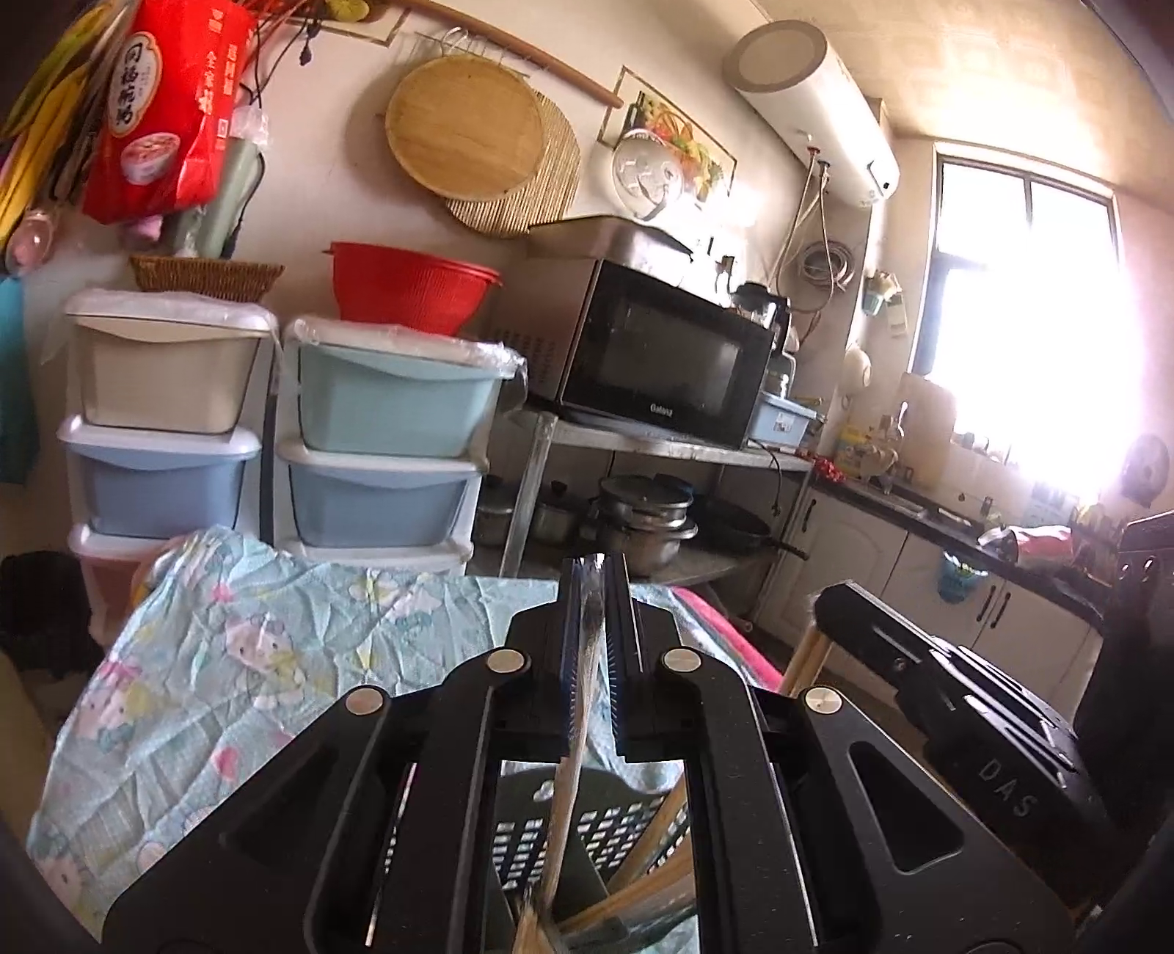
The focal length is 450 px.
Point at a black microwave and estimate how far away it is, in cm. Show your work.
Pixel: (613, 343)
Opposite edges: (604, 416), (649, 275)
Apparent size = √((649 - 604)² + (416 - 275)²) = 148 px
Actual size ≈ 25.3 cm
Distance from the camera = focal length · actual size / apparent size = 450 · 25.3 / 148 = 76.9 cm
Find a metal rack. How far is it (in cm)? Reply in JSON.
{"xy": [695, 564], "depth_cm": 123.1}
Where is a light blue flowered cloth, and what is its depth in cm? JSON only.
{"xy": [242, 643], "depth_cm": 31.5}
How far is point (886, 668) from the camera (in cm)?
10.5
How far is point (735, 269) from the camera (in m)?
1.431
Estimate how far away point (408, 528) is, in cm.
66.2
